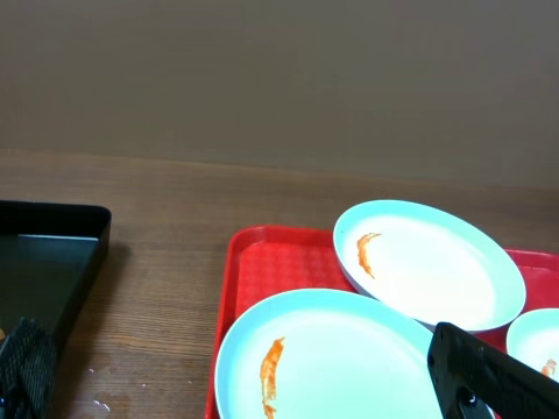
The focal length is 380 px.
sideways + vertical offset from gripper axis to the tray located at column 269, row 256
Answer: The in-plane displacement from the gripper axis to the tray located at column 269, row 256 amounts to 0.030 m to the right and 0.150 m down.
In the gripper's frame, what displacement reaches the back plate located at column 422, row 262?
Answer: The TCP reaches the back plate located at column 422, row 262 after a tool-frame translation of 0.194 m to the right, 0.156 m down and 0.269 m forward.
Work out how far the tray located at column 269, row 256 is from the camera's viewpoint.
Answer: The camera is 0.405 m from the tray located at column 269, row 256.
